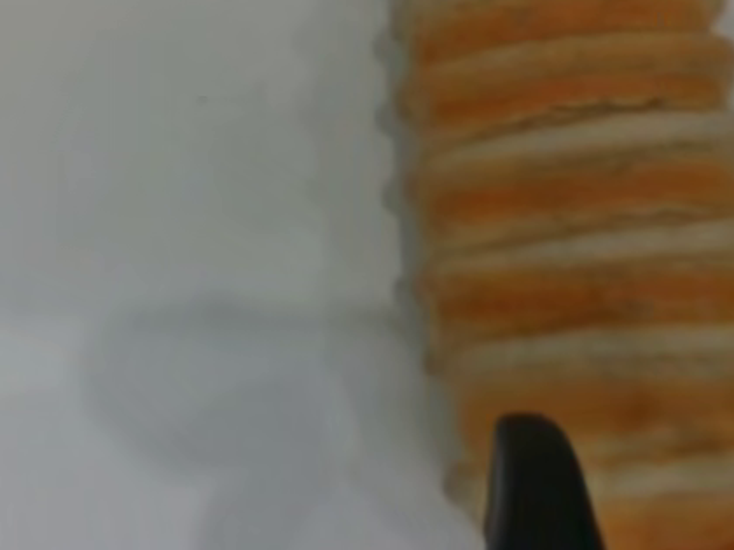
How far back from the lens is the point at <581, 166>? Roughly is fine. ~6 inches
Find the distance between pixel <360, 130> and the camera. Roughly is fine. ~7 inches
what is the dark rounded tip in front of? the striped, ridged item
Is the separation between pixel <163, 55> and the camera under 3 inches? no
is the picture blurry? yes, the whole picture looks pretty blurry.
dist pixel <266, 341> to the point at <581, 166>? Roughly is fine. ~2 inches
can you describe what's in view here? a ridged item with orange-brown and pale tan stripes runs down the right side, against a plain whitish-grey background. a dark, rounded finger-like tip pokes up from the bottom edge, and there are soft grey shadows at the lower left.
